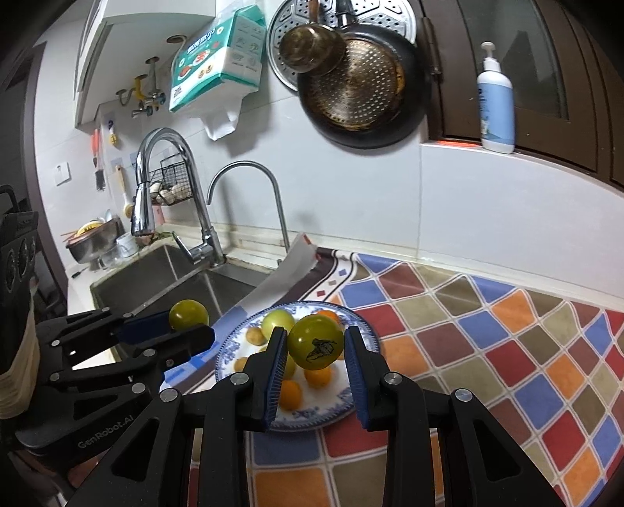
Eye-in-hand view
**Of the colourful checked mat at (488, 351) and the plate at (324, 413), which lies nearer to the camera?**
It's the plate.

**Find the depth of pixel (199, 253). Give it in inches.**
I'd say 22.3 inches.

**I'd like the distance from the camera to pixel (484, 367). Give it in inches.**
The camera is 9.4 inches from pixel (484, 367).

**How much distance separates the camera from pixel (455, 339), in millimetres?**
The depth is 292 millimetres.

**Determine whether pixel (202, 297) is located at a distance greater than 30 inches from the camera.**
No.

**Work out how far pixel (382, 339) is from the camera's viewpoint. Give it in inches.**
Roughly 12.6 inches from the viewpoint.

